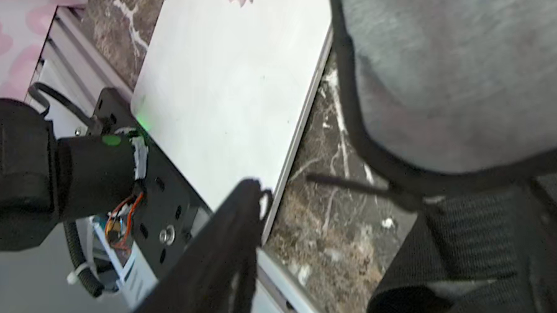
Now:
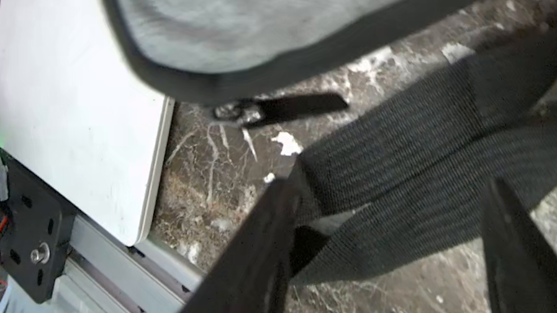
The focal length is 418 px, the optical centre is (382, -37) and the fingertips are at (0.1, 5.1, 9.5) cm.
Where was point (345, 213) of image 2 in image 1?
[468, 283]
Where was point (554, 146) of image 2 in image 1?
out of view
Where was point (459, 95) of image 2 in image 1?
out of view
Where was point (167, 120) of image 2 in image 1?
[297, 141]
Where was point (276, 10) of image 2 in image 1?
[489, 120]
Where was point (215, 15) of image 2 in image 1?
[436, 112]
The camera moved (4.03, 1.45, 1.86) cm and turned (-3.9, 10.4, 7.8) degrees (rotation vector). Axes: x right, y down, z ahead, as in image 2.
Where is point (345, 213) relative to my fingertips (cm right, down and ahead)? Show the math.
In image 1: (468, 283)
Lens distortion: small
Corrected for the turn = (468, 283) rotated by (3.9, -10.4, -7.8) degrees = (426, 224)
Shift in x = 426 - 345 = 81 px
Pixels from centre = 426 - 382 = 44 px
Depth = (focal length * move right - pixels from centre * move ahead) / shift = (418 * 4.03 - 44 * 1.86) / 81 = (1684.54 - 81.84) / 81 = 1602.7 / 81 = 19.8 cm
Right of the camera: about -1.7 cm
Down from the camera: about 11.1 cm
From the fingertips = (right, down, depth) - fingertips = (-1.7, 11.1, 19.8) - (0.1, 5.1, 9.5) = (-1.8, 6.0, 10.3) cm
Between the fingers? no
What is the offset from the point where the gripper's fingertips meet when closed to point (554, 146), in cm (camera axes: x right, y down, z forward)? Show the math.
In image 1: out of view, so can't triangulate
Depth by eye: about 16.4 cm
Right of the camera: about 6.8 cm
Down from the camera: about 6.7 cm
From the fingertips = (right, down, depth) - fingertips = (6.8, 6.7, 16.4) - (0.1, 5.1, 9.5) = (6.7, 1.6, 6.9) cm
Between the fingers? no
